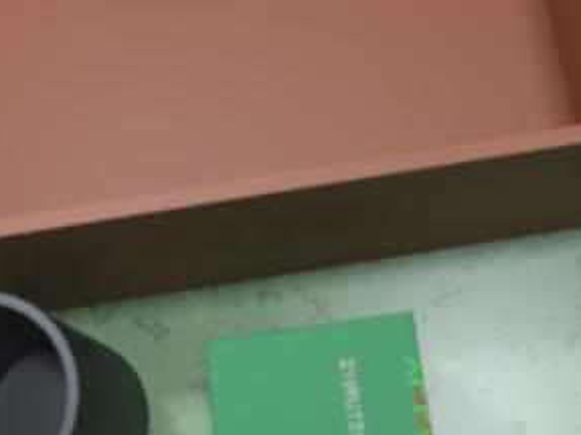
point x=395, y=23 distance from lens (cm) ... 45.8
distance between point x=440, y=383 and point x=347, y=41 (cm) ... 14.8
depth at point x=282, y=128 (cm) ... 45.1
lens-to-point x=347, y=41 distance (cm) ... 45.8
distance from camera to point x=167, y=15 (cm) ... 47.0
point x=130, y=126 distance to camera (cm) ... 45.8
